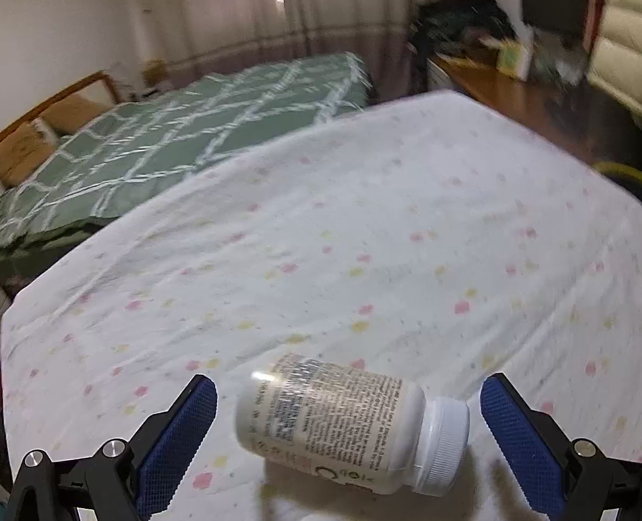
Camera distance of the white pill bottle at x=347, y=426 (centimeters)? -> 9.2 cm
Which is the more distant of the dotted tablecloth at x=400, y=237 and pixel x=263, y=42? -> pixel x=263, y=42
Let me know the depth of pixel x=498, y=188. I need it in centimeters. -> 24.9 cm
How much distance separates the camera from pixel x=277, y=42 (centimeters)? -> 251.4 cm
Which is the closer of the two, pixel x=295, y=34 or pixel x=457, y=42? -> pixel x=457, y=42
